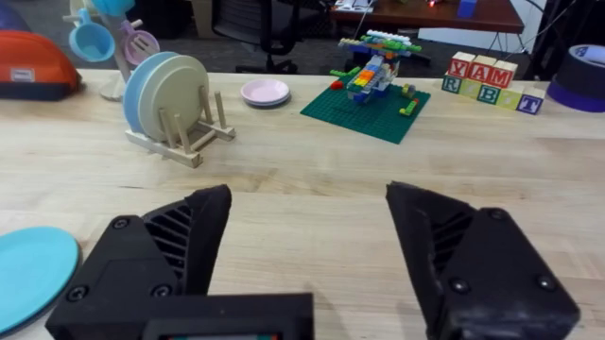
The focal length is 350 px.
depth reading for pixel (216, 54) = 281.7 cm
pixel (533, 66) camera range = 223.3 cm
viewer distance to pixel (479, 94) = 56.3 cm
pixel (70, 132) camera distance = 50.4 cm
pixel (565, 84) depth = 54.6 cm
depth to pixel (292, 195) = 40.3 cm
